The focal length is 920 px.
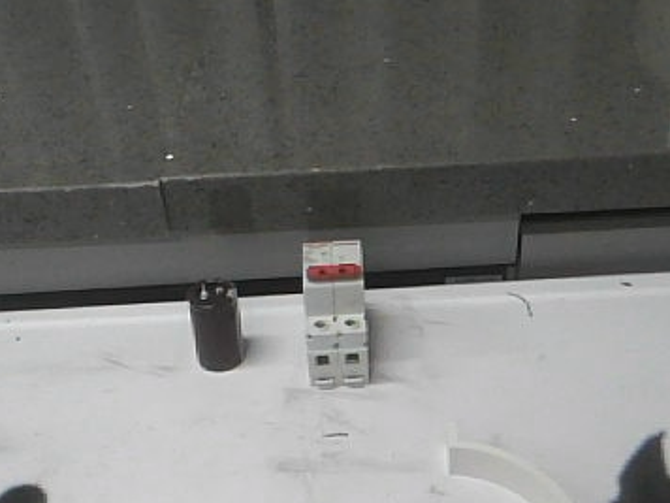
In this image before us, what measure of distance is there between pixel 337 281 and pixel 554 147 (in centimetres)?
16.5

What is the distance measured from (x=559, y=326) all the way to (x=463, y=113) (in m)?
0.15

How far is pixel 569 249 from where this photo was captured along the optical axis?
0.62 meters

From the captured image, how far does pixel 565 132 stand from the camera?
592 millimetres

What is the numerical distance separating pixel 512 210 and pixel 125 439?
0.900 ft

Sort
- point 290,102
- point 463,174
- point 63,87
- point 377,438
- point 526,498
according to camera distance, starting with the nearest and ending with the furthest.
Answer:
point 526,498 < point 377,438 < point 463,174 < point 290,102 < point 63,87

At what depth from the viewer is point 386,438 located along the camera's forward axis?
0.51 meters

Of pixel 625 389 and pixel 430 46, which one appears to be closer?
pixel 625 389

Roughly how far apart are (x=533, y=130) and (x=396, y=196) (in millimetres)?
99

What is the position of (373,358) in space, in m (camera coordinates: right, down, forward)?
(0.024, 0.066, 0.569)

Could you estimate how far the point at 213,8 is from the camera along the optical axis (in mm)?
816

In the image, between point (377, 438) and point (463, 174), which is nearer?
point (377, 438)

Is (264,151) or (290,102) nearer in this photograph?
(264,151)

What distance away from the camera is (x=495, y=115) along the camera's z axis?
61.8 cm

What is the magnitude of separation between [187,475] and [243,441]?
0.04 metres

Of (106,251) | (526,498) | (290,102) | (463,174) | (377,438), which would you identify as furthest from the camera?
(290,102)

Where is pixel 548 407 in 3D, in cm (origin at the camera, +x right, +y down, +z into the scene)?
(12.1, 8.9, 52.7)

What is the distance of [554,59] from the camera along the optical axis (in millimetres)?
686

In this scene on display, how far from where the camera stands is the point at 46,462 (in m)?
0.51

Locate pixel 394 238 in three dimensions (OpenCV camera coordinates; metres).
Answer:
(0.039, -0.009, 0.614)

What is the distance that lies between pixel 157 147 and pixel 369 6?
27.7 centimetres

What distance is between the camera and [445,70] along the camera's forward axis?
0.68 metres

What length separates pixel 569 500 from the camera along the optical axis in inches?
17.69
